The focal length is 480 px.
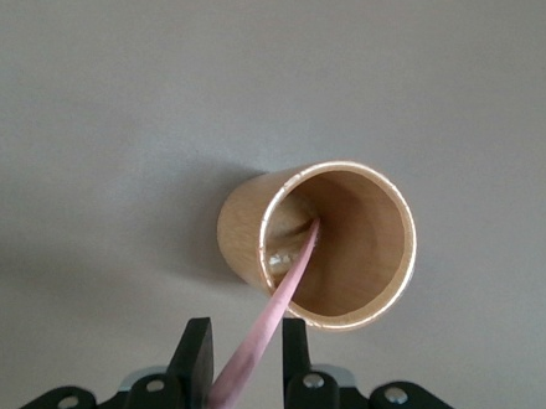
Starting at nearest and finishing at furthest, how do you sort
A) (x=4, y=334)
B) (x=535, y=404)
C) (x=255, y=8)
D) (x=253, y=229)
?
(x=253, y=229) < (x=4, y=334) < (x=255, y=8) < (x=535, y=404)

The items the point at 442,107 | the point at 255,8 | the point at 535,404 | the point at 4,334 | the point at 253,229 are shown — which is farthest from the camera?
the point at 535,404

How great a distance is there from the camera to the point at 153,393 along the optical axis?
118 millimetres

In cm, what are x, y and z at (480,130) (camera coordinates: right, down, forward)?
(16.6, -5.9, 37.7)

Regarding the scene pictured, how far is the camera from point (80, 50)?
0.301 m

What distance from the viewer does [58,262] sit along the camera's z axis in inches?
11.81

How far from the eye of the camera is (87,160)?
0.995 feet

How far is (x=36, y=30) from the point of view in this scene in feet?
0.964

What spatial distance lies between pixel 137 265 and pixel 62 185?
6.9cm

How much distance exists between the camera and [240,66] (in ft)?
1.073

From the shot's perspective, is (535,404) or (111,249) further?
(535,404)

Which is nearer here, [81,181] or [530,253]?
[81,181]

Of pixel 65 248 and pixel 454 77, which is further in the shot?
pixel 454 77

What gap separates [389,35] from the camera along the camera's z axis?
35.6 centimetres

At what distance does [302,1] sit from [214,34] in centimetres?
7.0

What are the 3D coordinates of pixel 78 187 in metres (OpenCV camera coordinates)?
(-0.122, -0.011, 0.302)

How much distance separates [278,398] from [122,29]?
0.883 feet

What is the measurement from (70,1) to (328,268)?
0.770 ft

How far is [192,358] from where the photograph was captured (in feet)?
0.453

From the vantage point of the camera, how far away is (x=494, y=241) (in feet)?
1.251

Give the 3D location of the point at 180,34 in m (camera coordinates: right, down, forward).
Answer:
(-0.062, -0.115, 0.316)

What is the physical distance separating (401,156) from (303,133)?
0.079 m

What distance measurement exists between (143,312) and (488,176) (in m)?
0.279
